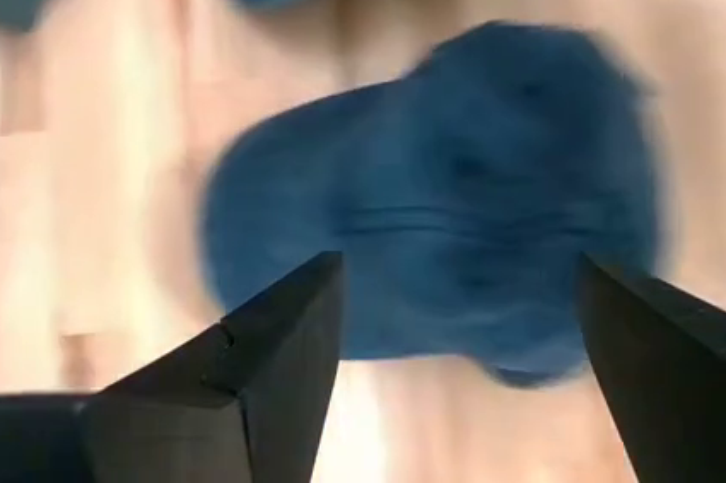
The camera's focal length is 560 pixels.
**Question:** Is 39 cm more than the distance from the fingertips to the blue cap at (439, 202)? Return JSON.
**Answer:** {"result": true}

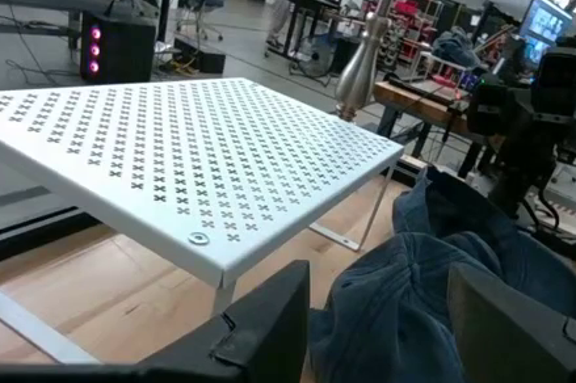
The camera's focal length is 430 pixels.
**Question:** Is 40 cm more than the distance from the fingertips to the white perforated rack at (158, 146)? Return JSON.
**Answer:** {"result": true}

